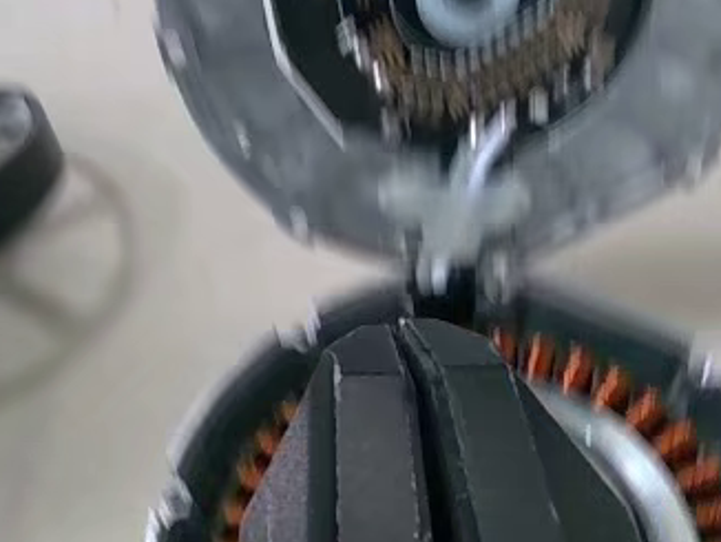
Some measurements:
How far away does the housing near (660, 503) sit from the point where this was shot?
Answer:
roughly 12.9 centimeters
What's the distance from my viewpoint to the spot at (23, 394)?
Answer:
roughly 18.2 centimeters
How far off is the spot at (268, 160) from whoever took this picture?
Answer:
roughly 13.9 centimeters
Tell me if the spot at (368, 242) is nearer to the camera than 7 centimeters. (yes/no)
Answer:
no
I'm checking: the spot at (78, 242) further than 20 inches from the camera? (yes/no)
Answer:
no
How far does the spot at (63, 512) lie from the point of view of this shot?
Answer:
roughly 16.2 centimeters
